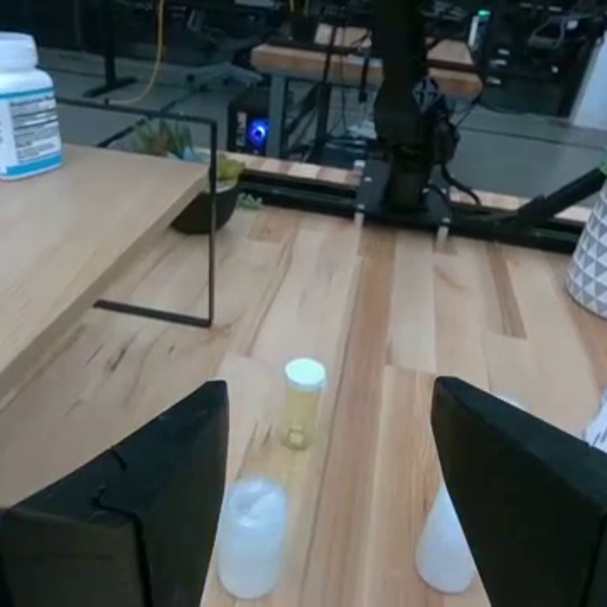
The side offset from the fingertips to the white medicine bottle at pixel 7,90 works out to 17.5 cm left.
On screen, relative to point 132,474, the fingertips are higher.
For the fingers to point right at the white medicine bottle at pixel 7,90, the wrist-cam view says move up.
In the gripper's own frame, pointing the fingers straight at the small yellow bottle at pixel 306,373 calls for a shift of 0.6 cm right and 10.3 cm down.
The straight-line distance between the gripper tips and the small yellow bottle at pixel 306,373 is 24.3 cm.
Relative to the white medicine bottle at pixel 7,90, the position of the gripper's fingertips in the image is lower.
